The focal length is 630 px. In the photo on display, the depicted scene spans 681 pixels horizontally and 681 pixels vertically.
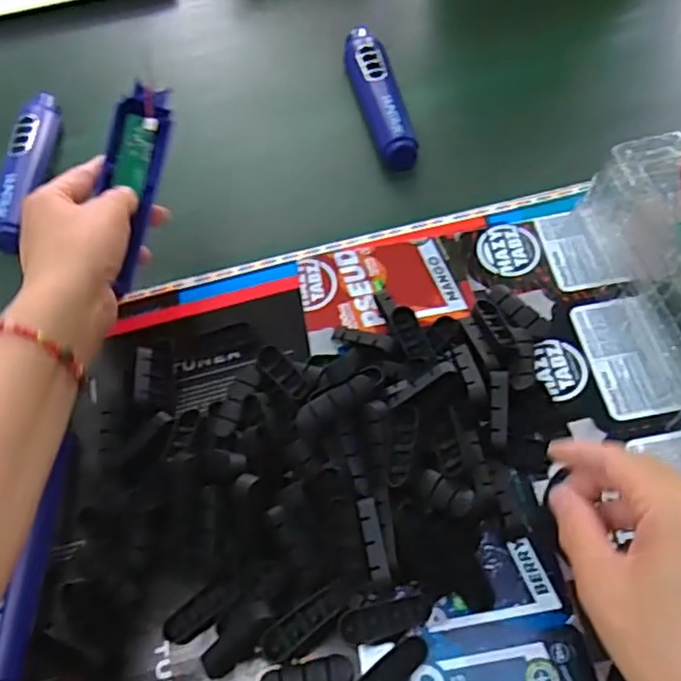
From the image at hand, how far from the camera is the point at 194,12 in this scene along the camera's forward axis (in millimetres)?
688

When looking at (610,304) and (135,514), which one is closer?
(135,514)

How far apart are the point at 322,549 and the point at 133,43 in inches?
22.96

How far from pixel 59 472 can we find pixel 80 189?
17.7cm

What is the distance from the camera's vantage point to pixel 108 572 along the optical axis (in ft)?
1.18

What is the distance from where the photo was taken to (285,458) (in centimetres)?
36.3

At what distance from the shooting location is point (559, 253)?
451 mm

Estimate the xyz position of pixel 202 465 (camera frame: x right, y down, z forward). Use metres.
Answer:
(-0.079, 0.071, 0.362)

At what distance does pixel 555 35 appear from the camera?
675mm

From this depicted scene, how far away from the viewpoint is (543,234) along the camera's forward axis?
0.46m

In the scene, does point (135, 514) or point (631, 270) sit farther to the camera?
point (631, 270)

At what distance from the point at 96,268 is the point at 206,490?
13.8 centimetres

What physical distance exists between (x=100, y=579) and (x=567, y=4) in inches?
27.68

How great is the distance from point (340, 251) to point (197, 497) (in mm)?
201

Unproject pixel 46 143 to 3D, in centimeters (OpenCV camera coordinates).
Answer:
(-26.2, -17.6, 56.3)

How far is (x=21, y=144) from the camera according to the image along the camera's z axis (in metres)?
0.54

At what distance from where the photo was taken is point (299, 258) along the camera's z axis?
1.507 feet

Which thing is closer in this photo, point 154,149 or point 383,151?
point 154,149

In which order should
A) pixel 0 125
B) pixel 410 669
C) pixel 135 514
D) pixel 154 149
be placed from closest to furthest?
pixel 410 669 → pixel 135 514 → pixel 154 149 → pixel 0 125

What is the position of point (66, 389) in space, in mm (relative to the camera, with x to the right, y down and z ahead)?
(-143, 26, 329)

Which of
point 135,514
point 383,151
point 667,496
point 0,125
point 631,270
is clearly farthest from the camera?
point 0,125

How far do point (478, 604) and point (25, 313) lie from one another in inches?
10.73

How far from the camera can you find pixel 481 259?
0.45m
